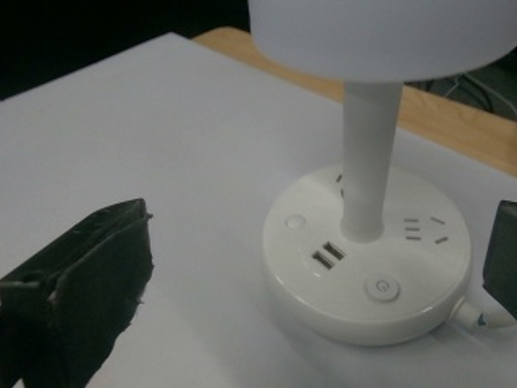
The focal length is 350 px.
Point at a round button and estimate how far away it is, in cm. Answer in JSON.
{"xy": [382, 286], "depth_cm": 17.2}
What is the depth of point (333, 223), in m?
0.206
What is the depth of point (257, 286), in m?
0.216
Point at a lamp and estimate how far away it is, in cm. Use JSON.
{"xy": [367, 251], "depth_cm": 18.9}
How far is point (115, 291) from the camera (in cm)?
7.3
